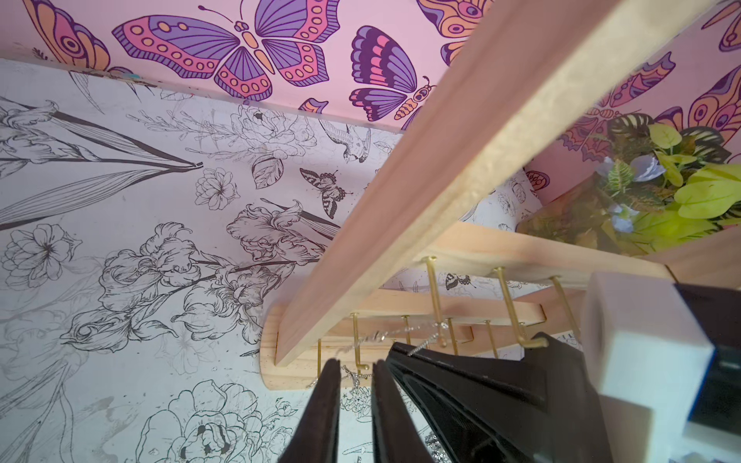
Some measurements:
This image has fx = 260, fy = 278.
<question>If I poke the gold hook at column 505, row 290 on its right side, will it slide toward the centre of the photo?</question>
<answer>Yes</answer>
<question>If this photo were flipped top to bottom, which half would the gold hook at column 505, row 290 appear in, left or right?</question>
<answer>Right</answer>
